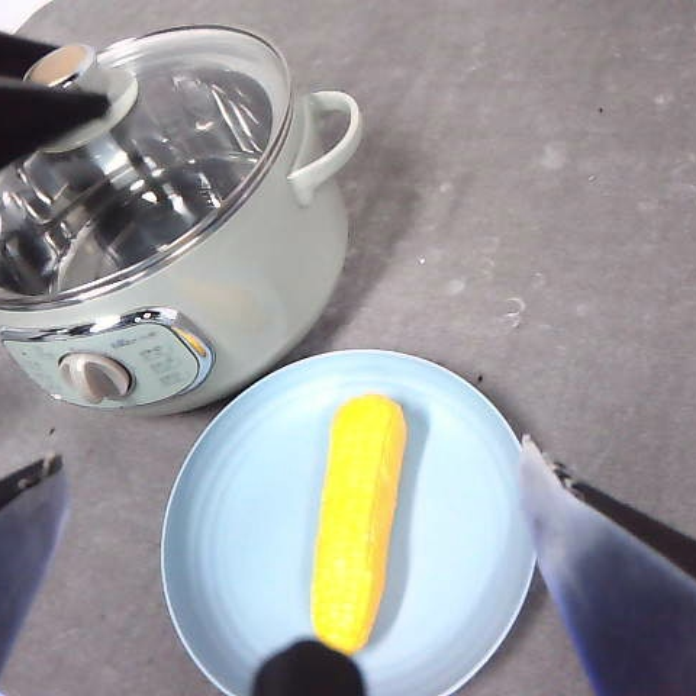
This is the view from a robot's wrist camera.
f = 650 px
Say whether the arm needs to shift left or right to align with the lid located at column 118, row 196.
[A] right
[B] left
B

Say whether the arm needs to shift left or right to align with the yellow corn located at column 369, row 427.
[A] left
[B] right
B

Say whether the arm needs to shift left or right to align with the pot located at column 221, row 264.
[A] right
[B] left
B

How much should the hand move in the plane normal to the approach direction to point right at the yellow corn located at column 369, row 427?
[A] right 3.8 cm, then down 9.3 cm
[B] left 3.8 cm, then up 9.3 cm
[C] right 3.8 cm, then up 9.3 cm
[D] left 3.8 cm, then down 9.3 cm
A

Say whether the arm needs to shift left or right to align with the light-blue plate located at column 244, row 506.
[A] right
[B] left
B

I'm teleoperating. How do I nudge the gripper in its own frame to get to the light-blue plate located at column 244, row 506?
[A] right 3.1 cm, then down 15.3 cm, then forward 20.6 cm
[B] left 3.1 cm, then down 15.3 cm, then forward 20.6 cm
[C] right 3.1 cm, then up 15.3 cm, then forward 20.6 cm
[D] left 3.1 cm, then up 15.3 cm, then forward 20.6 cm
B

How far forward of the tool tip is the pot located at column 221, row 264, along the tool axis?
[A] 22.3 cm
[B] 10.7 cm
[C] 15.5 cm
A

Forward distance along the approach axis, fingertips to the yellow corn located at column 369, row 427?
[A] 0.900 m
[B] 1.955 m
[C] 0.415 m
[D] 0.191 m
D

